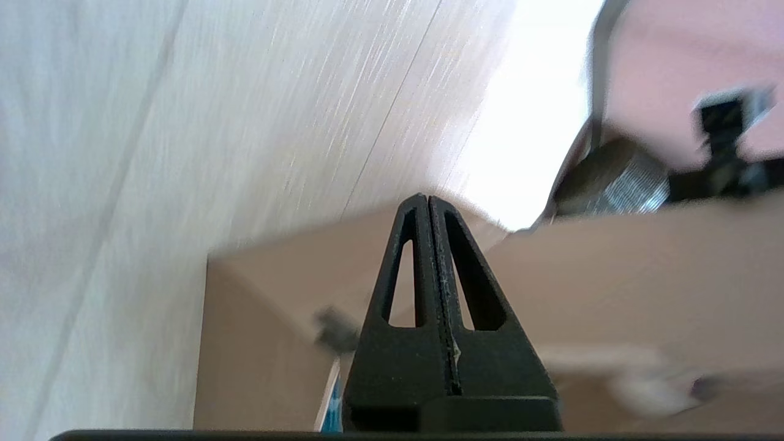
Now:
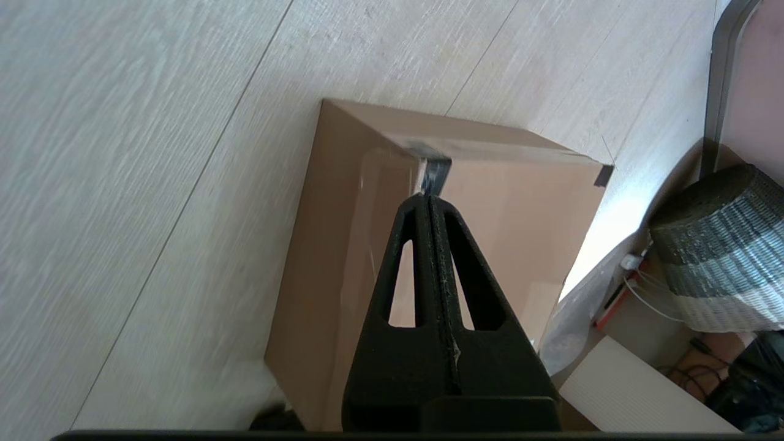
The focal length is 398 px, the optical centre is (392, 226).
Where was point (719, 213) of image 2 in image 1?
[611, 187]
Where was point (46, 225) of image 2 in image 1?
out of view
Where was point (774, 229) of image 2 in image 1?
[655, 194]
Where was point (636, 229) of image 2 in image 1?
[543, 209]
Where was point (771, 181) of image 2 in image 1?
[648, 152]
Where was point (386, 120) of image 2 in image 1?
[274, 278]
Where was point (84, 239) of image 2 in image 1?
out of view
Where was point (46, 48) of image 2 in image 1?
out of view
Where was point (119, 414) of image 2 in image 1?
out of view
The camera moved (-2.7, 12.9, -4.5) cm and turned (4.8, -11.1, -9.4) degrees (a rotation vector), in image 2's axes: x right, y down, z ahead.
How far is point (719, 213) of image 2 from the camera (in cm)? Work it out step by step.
Match in image 1: (611, 187)
Lens distortion: small
Corrected for the turn = (611, 187) rotated by (-4.8, 11.1, 9.4) degrees = (726, 266)
Parallax in y = 266 − 213 = 53 px
Pixels from centre = 266 − 226 = 40 px
Depth = (focal length × move down − pixels from centre × move ahead) ÷ parallax = (398 × 12.9 − 40 × (-4.5)) ÷ 53 = (5134.2 − (-180)) ÷ 53 = 5314.2 ÷ 53 = 100.3 cm
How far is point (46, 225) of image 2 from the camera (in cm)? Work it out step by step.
Match in image 1: out of view, so can't triangulate
Depth by eye ≈ 24.7 cm
